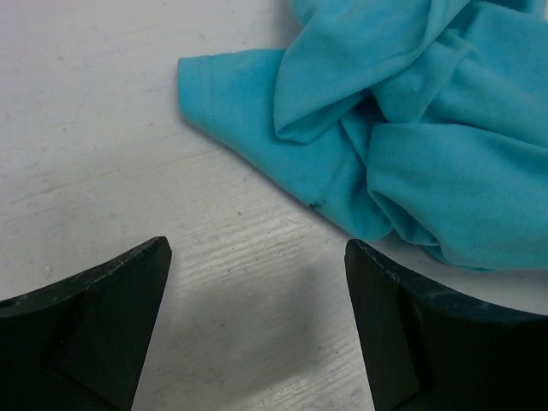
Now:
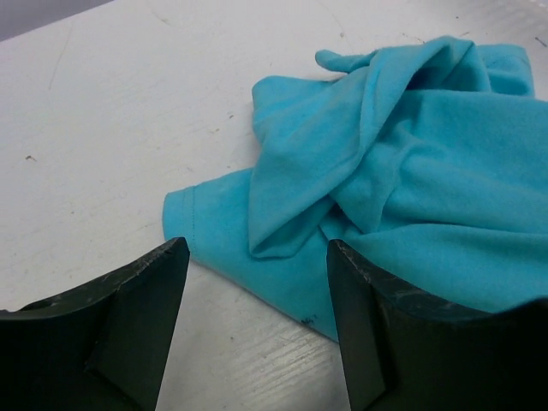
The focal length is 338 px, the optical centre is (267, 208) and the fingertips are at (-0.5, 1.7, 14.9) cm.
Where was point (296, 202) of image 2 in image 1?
[336, 88]
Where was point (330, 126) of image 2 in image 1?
[388, 13]
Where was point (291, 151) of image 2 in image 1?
[341, 33]
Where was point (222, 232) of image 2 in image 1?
[240, 109]
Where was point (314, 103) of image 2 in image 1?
out of view
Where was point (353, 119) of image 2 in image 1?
[415, 11]
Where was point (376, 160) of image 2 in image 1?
[435, 56]
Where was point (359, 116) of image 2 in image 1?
[427, 9]
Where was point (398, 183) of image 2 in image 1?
[448, 82]
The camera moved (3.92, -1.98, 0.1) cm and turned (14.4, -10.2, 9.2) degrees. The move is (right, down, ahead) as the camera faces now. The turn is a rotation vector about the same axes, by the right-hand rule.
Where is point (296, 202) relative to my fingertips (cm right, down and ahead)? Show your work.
Match in image 1: (336, 88)
Lens distortion: small
With the camera's turn undone = (336, 88) rotated by (-14.4, 10.2, -9.2) degrees = (382, 160)
Disparity in x = 382 − 296 = 86 px
Pixels from centre = 382 − 267 = 115 px
Depth = (focal length × move right − pixels from centre × move ahead) / disparity = (338 × 3.92 − 115 × 0.1) / 86 = (1324.96 − 11.5) / 86 = 1313.46 / 86 = 15.3 cm
Right of the camera = (x − centre x) × depth / focal length = (296 − 267) × 15.3 / 338 = 1.3 cm
Down from the camera = (y − centre y) × depth / focal length = (202 − 208) × 15.3 / 338 = -0.3 cm
From the fingertips = (right, down, depth) − fingertips = (1.3, -0.3, 15.3) − (-0.5, 1.7, 14.9) = (1.8, -2.0, 0.4) cm
Is that point where the fingertips would close? no
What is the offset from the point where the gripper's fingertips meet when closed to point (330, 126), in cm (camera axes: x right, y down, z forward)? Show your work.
Match in image 1: (388, 13)
Lens distortion: small
With the camera's turn undone = (388, 13) rotated by (-14.4, 10.2, -9.2) degrees = (417, 84)
Disparity in x = 417 − 330 = 87 px
Pixels from centre = 417 − 267 = 150 px
Depth = (focal length × move right − pixels from centre × move ahead) / disparity = (338 × 3.92 − 150 × 0.1) / 87 = (1324.96 − 15) / 87 = 1309.96 / 87 = 15.1 cm
Right of the camera = (x − centre x) × depth / focal length = (330 − 267) × 15.1 / 338 = 2.8 cm
Down from the camera = (y − centre y) × depth / focal length = (126 − 208) × 15.1 / 338 = -3.7 cm
From the fingertips = (right, down, depth) − fingertips = (2.8, -3.7, 15.1) − (-0.5, 1.7, 14.9) = (3.3, -5.4, 0.2) cm
Is that point where the fingertips would close? no
